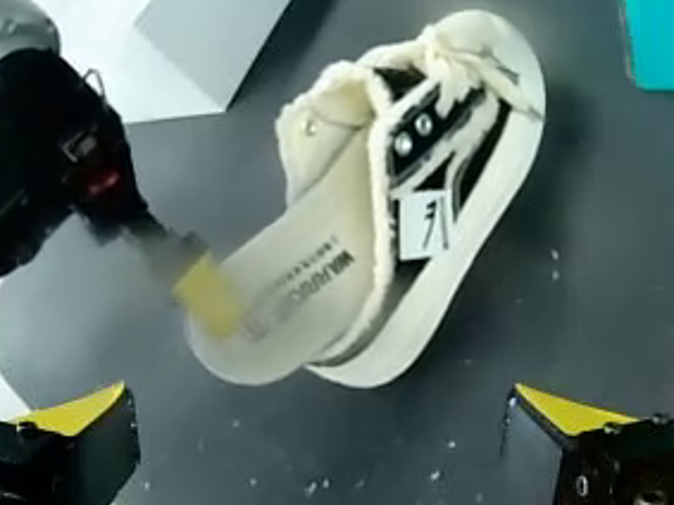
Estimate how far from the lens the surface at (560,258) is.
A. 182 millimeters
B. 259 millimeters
B.
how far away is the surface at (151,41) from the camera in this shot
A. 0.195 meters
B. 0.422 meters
B.
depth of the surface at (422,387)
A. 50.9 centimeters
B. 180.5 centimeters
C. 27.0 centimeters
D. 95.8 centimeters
C.
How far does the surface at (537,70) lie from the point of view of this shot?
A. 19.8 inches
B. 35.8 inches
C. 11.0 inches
C.
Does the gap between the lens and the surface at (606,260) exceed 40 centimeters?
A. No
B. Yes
A.
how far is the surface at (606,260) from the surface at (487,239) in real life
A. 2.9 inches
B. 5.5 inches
A.
